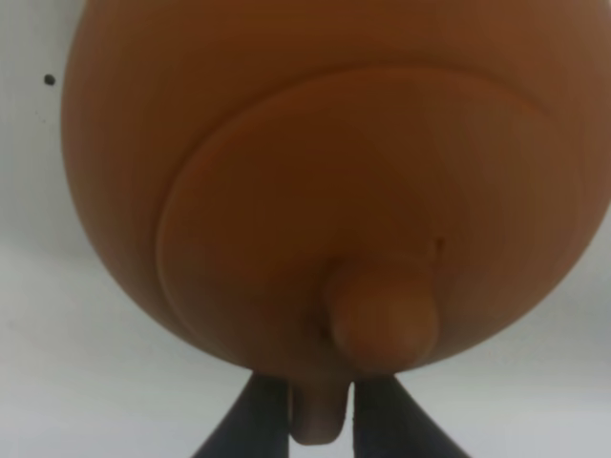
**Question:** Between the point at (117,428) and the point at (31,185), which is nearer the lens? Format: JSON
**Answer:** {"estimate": "point at (31,185)"}

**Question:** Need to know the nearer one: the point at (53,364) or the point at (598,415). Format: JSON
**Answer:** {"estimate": "point at (53,364)"}

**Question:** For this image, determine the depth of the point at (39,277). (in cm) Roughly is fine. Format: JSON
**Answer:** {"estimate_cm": 17}

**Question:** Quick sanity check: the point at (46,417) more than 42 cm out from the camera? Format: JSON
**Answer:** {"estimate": false}

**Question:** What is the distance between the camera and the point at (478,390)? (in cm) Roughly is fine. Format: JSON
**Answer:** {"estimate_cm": 23}

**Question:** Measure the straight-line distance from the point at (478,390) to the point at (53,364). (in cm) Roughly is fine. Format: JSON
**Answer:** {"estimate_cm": 16}

